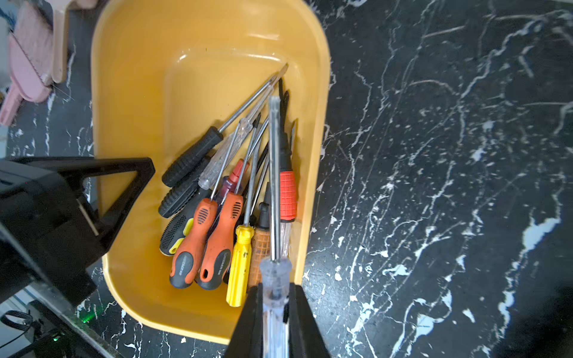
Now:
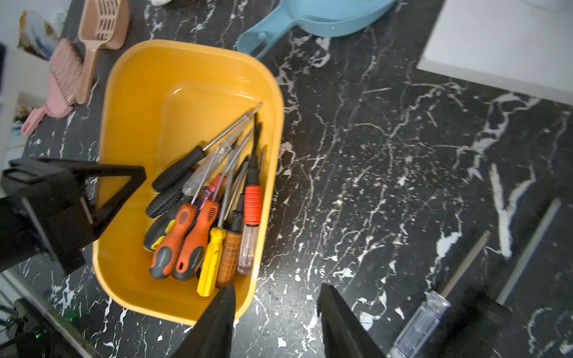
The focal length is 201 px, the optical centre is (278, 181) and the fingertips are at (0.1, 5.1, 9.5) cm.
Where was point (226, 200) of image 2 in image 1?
[251, 191]
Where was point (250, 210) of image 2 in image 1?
[284, 202]
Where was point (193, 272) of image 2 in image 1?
[220, 279]
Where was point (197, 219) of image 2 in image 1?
[219, 216]
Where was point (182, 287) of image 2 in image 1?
[209, 297]
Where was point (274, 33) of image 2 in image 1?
out of view
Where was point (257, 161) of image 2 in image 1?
[287, 140]
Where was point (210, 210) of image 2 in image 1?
[234, 205]
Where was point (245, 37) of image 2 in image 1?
out of view
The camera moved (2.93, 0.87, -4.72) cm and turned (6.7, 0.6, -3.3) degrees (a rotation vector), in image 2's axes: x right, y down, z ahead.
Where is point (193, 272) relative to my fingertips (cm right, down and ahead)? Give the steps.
In image 1: (220, 279)
Lens distortion: small
With the camera's turn undone = (220, 279) rotated by (-6.7, -0.6, 3.3) degrees = (207, 306)
Parallax in y = 306 − 272 = 34 px
Pixels from centre = 306 − 181 = 125 px
Depth = (focal length × move down − pixels from centre × move ahead) ÷ parallax = (201 × 0.87 − 125 × (-4.72)) ÷ 34 = (174.87 − (-590)) ÷ 34 = 764.87 ÷ 34 = 22.5 cm
Right of the camera ≈ -9.5 cm
Down from the camera ≈ 9.5 cm
Offset = (right, down, depth) − fingertips = (-9.5, 9.5, 22.5) − (0.1, 5.1, 9.5) = (-9.6, 4.4, 13.0) cm
Between the fingers? no
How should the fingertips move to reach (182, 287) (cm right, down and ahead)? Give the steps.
In image 1: (209, 297)
Lens distortion: small
With the camera's turn undone = (209, 297) rotated by (-6.7, -0.6, 3.3) degrees = (193, 327)
Parallax in y = 327 − 287 = 40 px
Pixels from centre = 327 − 181 = 146 px
Depth = (focal length × move down − pixels from centre × move ahead) ÷ parallax = (201 × 0.87 − 146 × (-4.72)) ÷ 40 = (174.87 − (-689.12)) ÷ 40 = 863.99 ÷ 40 = 21.6 cm
Right of the camera ≈ -10.3 cm
Down from the camera ≈ 10.7 cm
Offset = (right, down, depth) − fingertips = (-10.3, 10.7, 21.6) − (0.1, 5.1, 9.5) = (-10.4, 5.6, 12.1) cm
Between the fingers? no
